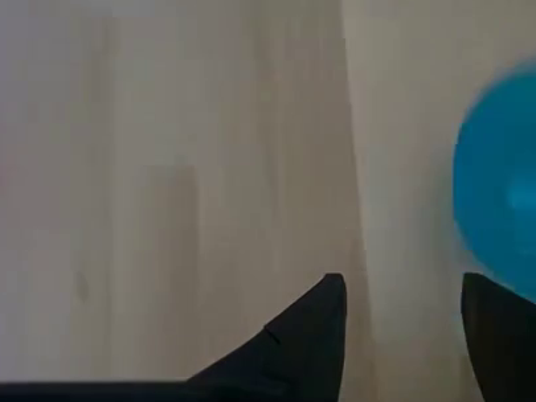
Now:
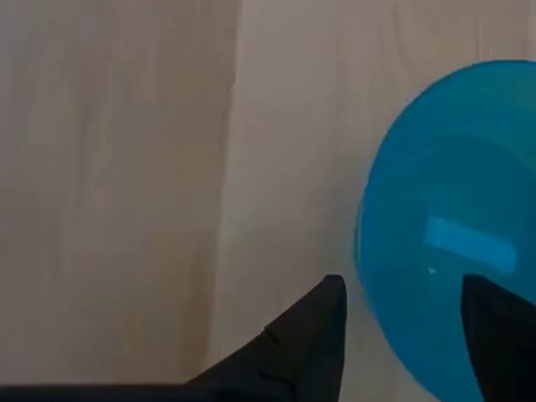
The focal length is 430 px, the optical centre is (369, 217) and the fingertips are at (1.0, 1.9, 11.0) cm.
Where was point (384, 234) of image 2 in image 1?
[476, 214]
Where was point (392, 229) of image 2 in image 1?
[481, 210]
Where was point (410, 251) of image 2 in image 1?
[501, 222]
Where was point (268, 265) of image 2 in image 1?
[399, 250]
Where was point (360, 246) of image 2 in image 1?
[460, 224]
